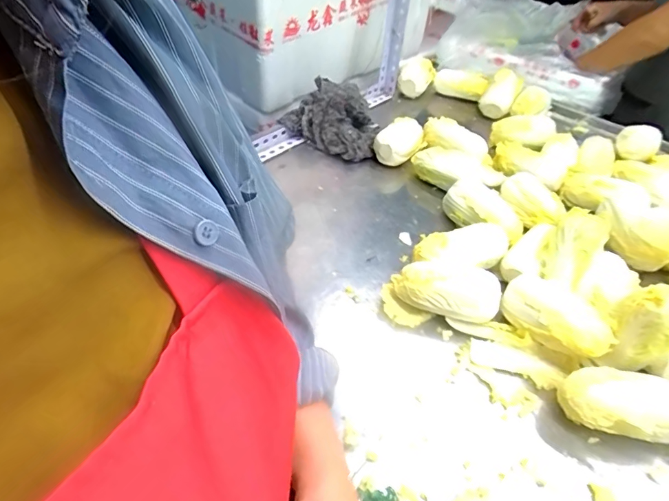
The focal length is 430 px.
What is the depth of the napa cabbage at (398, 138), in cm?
84.1
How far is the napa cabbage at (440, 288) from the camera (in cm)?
57.5
